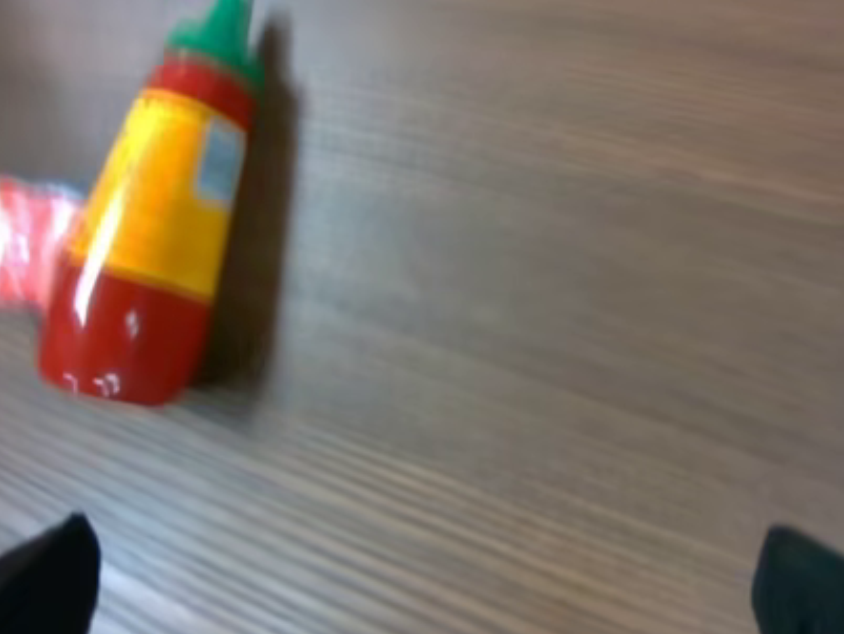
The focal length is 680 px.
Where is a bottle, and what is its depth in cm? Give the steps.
Pixel: (141, 259)
Endpoints: (110, 398), (193, 23)
Span in the image = sqrt((193 - 110)^2 + (398 - 23)^2) = 384 px
True span ≈ 15.7 cm
Distance = focal length * true span / span in the image = 680 * 15.7 / 384 = 27.8 cm
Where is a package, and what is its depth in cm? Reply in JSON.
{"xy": [24, 215], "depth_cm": 30.7}
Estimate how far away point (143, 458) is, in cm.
31.1
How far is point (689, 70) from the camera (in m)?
0.253
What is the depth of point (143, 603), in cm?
30.4
